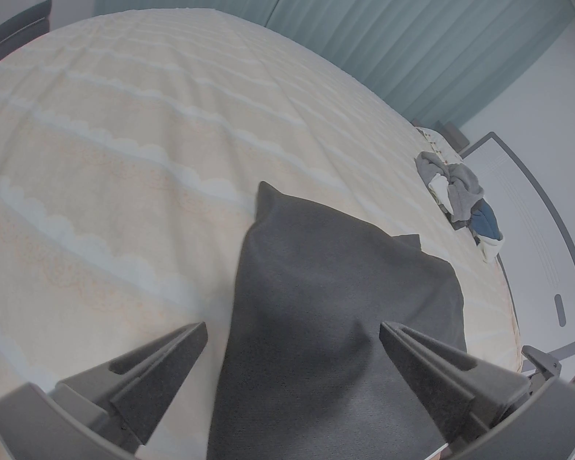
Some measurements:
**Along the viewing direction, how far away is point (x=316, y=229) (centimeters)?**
Somewhere near 13 centimeters.

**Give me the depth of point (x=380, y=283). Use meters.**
About 0.13 meters from the camera.

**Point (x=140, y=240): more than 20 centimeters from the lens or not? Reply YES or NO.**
NO.

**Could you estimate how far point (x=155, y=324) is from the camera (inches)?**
Somewhere near 3 inches.

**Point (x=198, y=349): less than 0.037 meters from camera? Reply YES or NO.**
NO.

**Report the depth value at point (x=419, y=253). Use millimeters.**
Looks like 181 millimeters.

